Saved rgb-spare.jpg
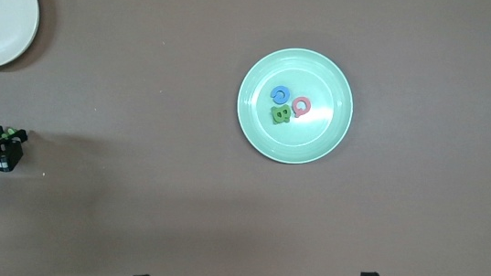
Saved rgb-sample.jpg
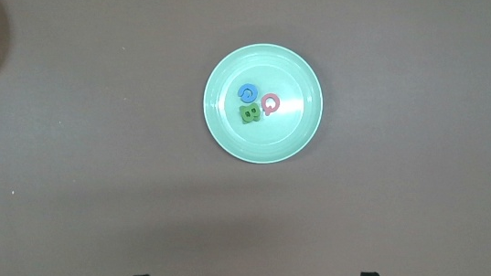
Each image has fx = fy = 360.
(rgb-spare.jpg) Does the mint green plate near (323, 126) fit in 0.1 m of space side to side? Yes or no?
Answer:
no
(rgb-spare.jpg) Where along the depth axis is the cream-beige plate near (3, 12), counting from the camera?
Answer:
0.629 m
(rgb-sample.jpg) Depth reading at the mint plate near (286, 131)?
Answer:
0.605 m
